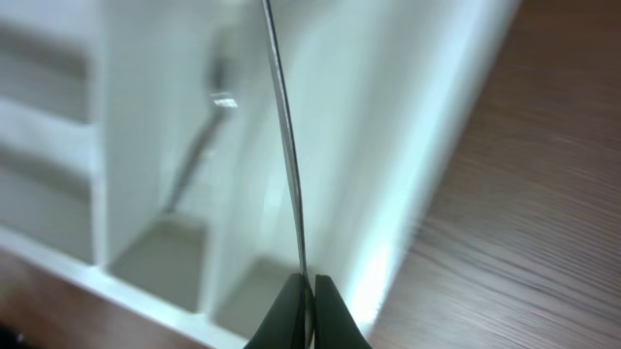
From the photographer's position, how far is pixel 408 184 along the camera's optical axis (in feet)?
0.600

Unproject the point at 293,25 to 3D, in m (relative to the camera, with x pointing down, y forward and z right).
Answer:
(-0.081, 0.173, -0.008)

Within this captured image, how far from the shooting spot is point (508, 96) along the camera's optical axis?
0.511 feet

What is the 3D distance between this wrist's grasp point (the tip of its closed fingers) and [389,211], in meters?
0.109

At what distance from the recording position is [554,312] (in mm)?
181

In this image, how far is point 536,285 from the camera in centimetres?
17.9

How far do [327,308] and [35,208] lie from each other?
0.289 metres

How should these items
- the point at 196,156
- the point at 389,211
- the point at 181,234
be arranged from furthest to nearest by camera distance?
the point at 181,234, the point at 196,156, the point at 389,211

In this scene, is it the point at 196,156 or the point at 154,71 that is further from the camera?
the point at 196,156

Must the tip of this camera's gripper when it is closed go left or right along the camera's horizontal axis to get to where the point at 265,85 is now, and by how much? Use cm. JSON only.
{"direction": "left", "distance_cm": 2.5}

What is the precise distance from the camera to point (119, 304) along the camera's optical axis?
0.987 ft

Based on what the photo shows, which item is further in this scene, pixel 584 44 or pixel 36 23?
pixel 36 23

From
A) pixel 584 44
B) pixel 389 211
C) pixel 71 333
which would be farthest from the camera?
pixel 71 333

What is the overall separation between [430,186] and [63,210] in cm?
28.0

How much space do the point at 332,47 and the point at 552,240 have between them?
0.160 meters

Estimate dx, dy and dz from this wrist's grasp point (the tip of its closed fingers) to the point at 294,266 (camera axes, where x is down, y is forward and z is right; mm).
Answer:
(31, 128, -9)

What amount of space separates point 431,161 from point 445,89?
0.039 m

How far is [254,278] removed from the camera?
22.4 centimetres

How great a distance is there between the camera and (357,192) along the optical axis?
0.627ft

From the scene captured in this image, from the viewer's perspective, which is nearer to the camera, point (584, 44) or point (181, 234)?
point (584, 44)

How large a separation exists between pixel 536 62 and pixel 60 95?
0.902ft

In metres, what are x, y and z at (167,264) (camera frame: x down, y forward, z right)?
(0.065, 0.225, -0.101)

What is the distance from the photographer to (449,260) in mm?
189

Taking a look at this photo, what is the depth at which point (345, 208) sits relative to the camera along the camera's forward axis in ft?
0.647

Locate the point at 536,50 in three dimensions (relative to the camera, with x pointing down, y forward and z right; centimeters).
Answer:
(-5.8, 14.7, 10.8)

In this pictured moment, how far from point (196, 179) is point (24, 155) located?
0.174 metres

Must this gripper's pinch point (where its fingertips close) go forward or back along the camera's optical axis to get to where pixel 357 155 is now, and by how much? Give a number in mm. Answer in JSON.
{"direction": "forward", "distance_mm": 90}
